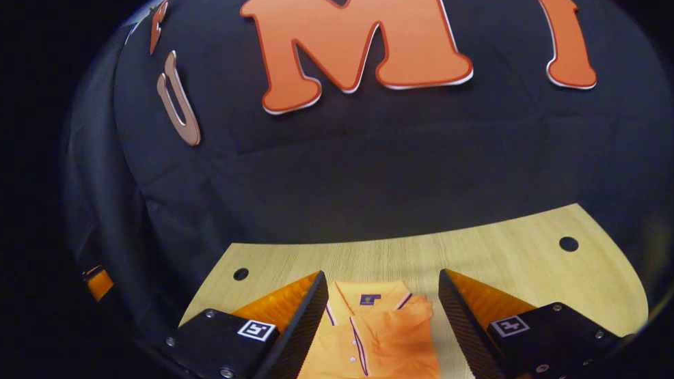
Tell me the distance from the viewpoint to the table at pixel x=519, y=260. Report lengths in m. Digits only.
0.32
Hey, which is nearer the camera, point x=466, y=124 or point x=441, y=69?
point x=441, y=69
Straight-line distance, the table at pixel x=519, y=260 to point x=476, y=260 in m? Digits only.
0.10
Work out how far point x=402, y=267 is from the camera's viewpoint. Report lengths in m. Digits only.
0.43
I want to know how far point x=398, y=294 is from the camera. Report lengths in m. Digits only.
0.36
quick q: point x=482, y=167 farther from cam than point x=259, y=146? Answer yes or no.
No
How far does the camera sit from point x=476, y=260 in m? Digits only.
0.37
